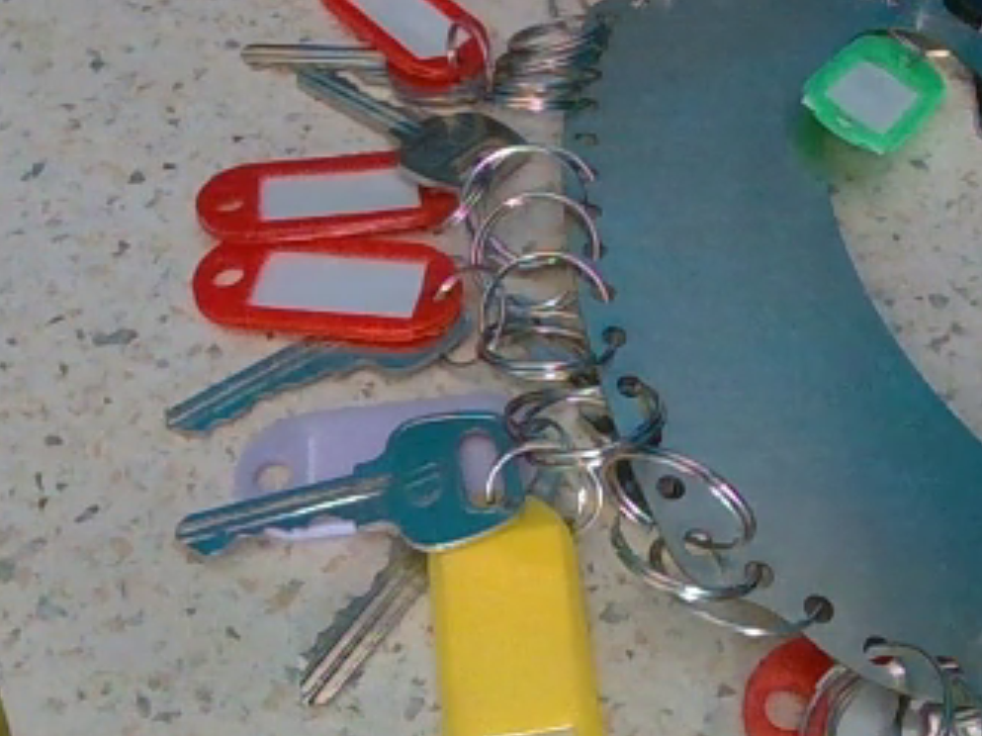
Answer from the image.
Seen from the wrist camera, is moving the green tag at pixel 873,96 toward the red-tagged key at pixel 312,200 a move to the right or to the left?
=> left
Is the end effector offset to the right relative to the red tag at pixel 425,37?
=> yes
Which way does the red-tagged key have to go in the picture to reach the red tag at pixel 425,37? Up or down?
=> up
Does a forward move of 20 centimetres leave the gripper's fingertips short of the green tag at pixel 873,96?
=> no
